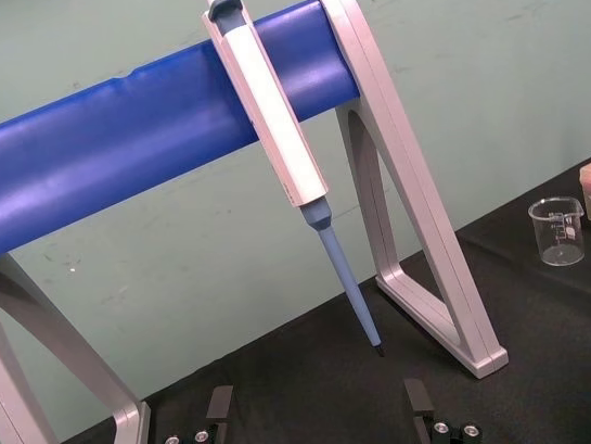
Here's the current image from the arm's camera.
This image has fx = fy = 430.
From the camera's viewpoint, the farther of point (x=435, y=219) and point (x=559, y=140) is point (x=559, y=140).
The camera sees point (x=279, y=161) at a depth of 23.5 cm.
Depth-wise, point (x=476, y=115) exceeds point (x=117, y=268) by 10.5 cm.
The Euclidean distance from point (x=473, y=194) to point (x=559, y=140) measures 21.1 cm.
The estimated depth of point (x=106, y=125) from the camera is 25.9 cm.
